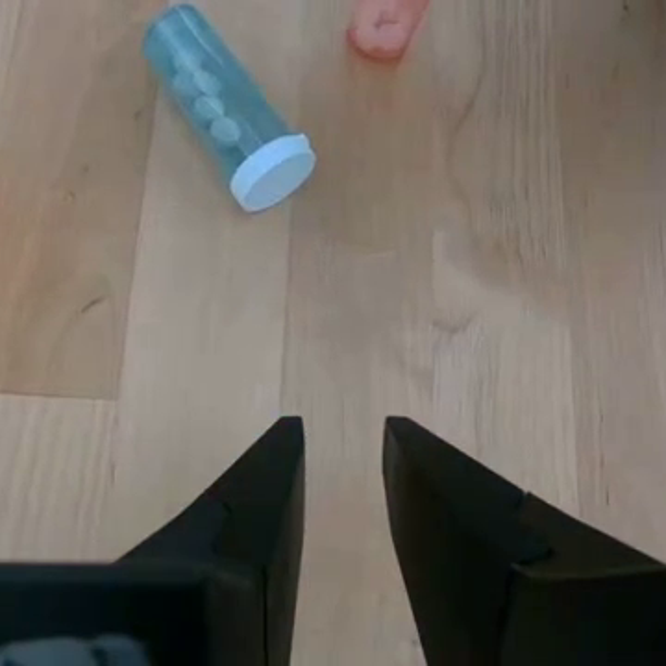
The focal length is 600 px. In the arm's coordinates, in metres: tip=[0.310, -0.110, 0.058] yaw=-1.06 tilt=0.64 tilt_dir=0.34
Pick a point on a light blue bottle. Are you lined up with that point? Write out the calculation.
Light blue bottle: pixel (263, 154)
Going straight down, the gripper lands at: (291, 463)
Offset right in the image ≈ -0.012 m
Offset up in the image ≈ 0.083 m
Image right, in the arm's axes = (cos(yaw), sin(yaw)) = (cos(-1.06), sin(-1.06)) = (0.489, -0.872)
Image up, in the arm's axes = (-sin(yaw), cos(yaw)) = (0.872, 0.489)
Move = offset right × image right + offset up × image up = -0.012 × (0.489, -0.872) + 0.083 × (0.872, 0.489) = (0.067, 0.051) m
Target = tip + move = (0.310, -0.110) + (0.067, 0.051) = (0.377, -0.059) m
Distance to move = √(0.067² + 0.051²) = 0.084 m
Lined up (within 0.02 m)? 0.084 ≥ 0.02, so no
